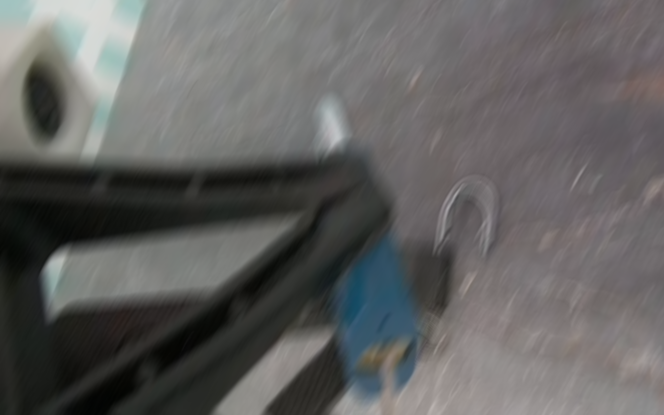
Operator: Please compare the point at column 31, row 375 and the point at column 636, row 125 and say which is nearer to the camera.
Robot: The point at column 31, row 375, I think.
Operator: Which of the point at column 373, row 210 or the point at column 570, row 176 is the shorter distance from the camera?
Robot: The point at column 373, row 210 is in front.
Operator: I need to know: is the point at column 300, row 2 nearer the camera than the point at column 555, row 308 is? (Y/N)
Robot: N
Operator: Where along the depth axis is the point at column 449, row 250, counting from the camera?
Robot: Its depth is about 10.0 inches.
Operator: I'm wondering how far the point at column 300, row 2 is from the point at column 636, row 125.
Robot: Around 10.2 inches, point to point.
